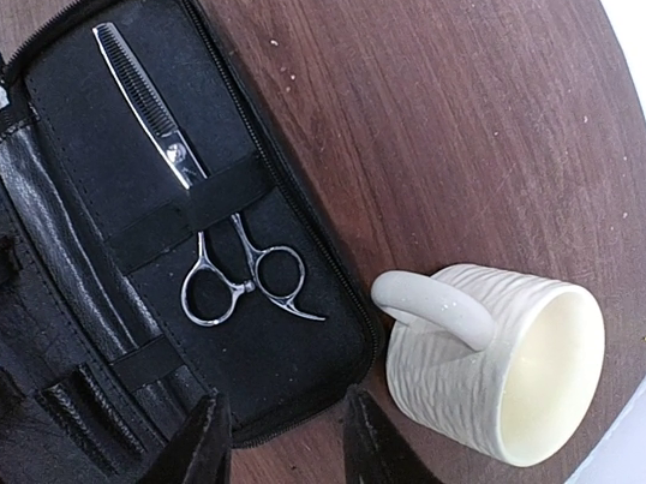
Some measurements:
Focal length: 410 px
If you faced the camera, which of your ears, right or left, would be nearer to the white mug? left
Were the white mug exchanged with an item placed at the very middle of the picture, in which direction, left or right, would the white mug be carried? left
